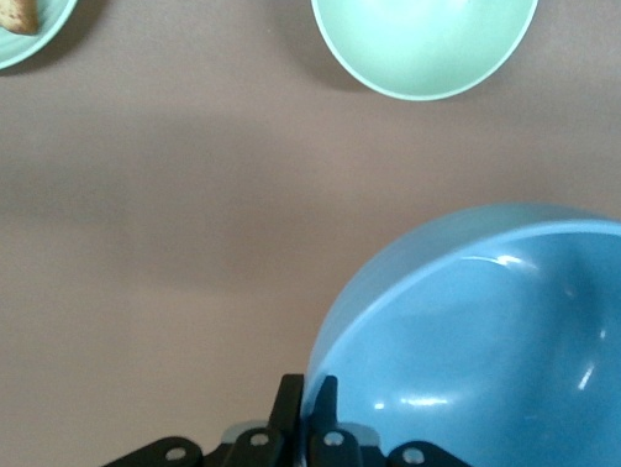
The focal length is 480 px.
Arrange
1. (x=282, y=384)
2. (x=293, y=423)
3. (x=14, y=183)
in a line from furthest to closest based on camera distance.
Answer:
(x=14, y=183)
(x=282, y=384)
(x=293, y=423)

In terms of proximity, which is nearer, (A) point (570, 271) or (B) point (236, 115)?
(A) point (570, 271)

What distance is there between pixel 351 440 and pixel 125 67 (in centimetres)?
31.2

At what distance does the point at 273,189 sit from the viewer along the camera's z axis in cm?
37.4

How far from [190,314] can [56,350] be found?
4.96 inches

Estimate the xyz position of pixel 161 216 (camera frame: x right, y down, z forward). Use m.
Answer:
(-0.117, -0.013, 0.383)

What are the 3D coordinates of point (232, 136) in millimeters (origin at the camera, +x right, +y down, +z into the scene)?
(-57, -72, 359)

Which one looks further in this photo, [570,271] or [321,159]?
[321,159]

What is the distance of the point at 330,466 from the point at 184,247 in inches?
12.20

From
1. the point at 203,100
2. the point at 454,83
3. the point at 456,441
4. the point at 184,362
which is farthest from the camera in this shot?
the point at 184,362

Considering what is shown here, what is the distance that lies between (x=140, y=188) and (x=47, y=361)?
0.190 m

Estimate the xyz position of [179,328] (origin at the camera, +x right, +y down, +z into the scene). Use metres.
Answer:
(-0.113, 0.082, 0.421)

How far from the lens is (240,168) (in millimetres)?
369

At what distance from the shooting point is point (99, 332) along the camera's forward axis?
0.423 metres

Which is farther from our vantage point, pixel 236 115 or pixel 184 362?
pixel 184 362

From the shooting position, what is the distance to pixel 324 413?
0.134 meters

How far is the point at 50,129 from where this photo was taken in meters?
0.357

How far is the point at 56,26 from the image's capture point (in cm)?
30.8

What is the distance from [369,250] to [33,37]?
0.278m

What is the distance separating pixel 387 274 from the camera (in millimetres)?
125

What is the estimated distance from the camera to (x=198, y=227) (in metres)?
0.386

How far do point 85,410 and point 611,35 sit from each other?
541 millimetres

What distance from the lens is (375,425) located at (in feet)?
0.607
